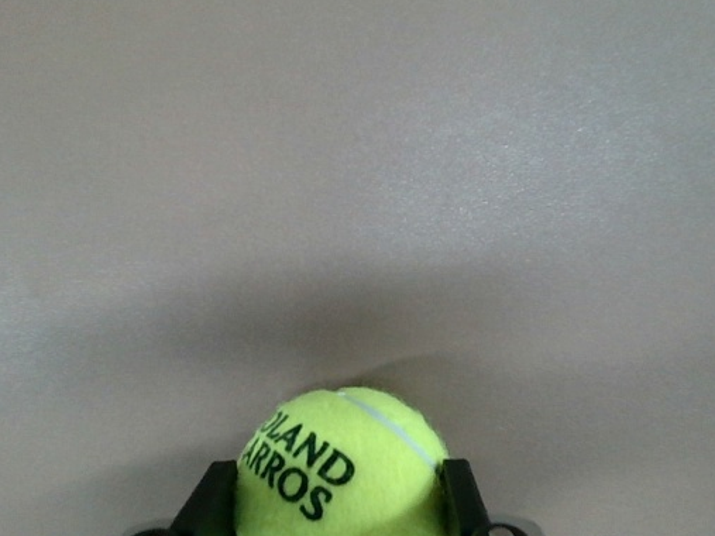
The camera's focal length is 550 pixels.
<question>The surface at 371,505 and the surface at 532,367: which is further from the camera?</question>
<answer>The surface at 532,367 is the more distant one.</answer>
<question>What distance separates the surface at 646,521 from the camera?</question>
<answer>I'd say 179mm.</answer>
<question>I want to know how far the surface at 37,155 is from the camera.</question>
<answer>The surface at 37,155 sits about 194mm away.</answer>
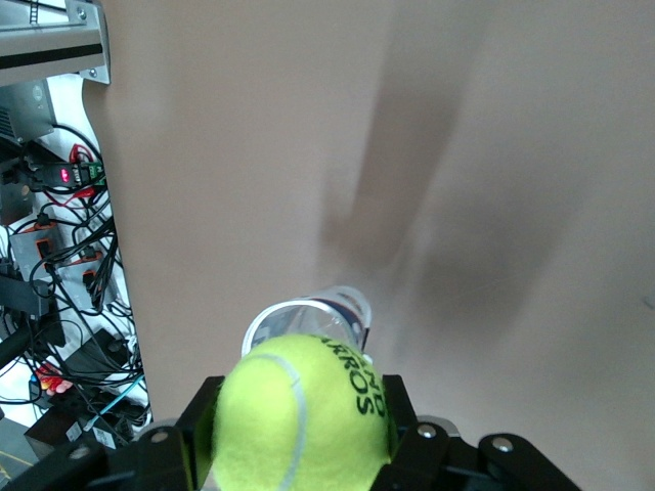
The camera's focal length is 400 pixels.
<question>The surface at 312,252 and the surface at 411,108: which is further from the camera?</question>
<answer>The surface at 312,252 is the more distant one.</answer>
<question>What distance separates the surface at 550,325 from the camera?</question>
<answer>I'd say 451mm.</answer>
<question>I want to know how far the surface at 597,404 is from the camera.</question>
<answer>The surface at 597,404 sits about 487mm away.</answer>
